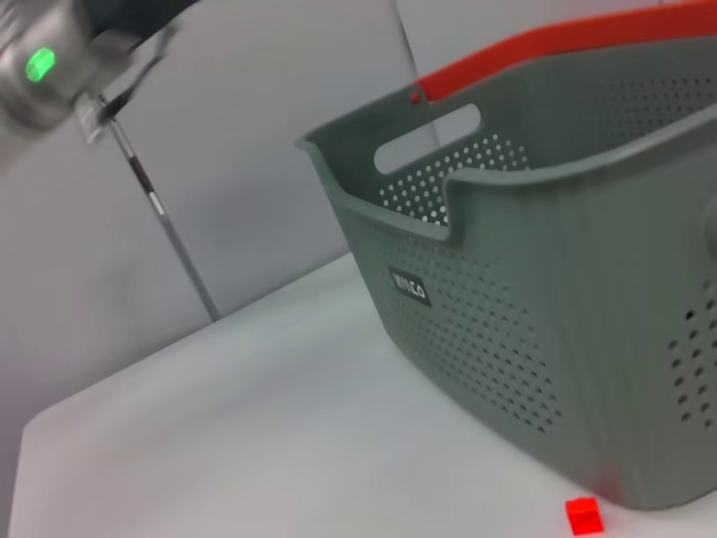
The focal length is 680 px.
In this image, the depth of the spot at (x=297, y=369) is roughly 64.9 centimeters.
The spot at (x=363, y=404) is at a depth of 55.3 centimeters.
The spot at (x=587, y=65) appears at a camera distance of 58.2 centimeters.
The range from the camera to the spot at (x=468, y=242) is 34.3 centimeters.
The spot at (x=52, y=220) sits 75.1 centimeters from the camera.
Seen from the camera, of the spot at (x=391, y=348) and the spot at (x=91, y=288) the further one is the spot at (x=91, y=288).
